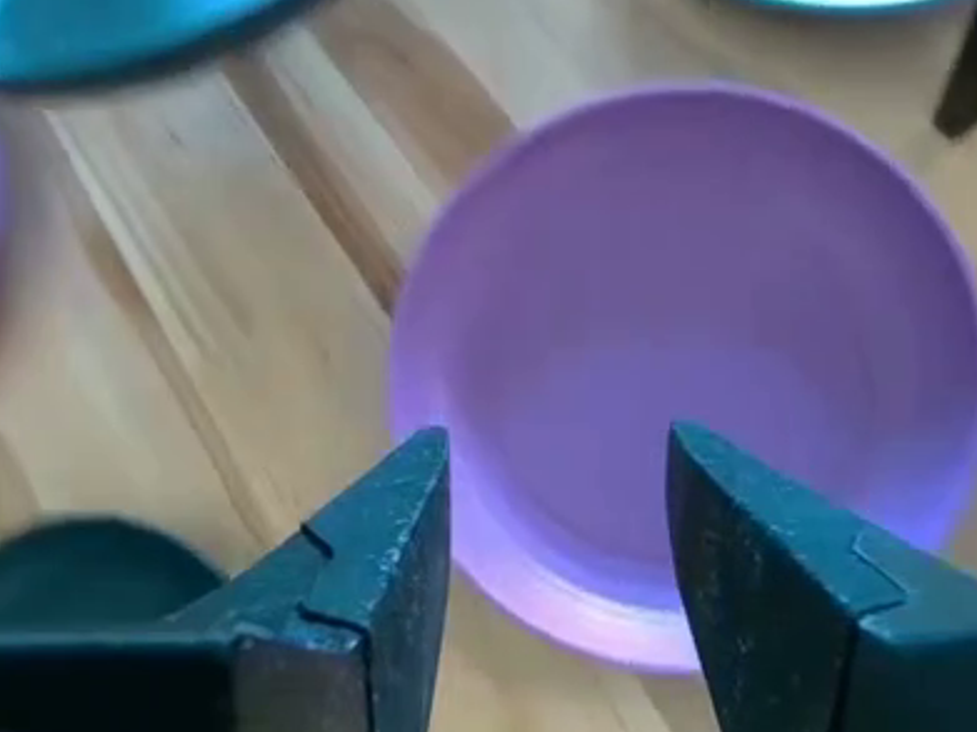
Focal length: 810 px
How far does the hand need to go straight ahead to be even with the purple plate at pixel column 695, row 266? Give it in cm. Around 19.2cm forward.
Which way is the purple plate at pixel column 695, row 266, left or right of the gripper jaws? I'd say right.
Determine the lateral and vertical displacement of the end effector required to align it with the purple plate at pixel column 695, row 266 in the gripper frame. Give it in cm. Move 6.6cm right and 3.0cm down.
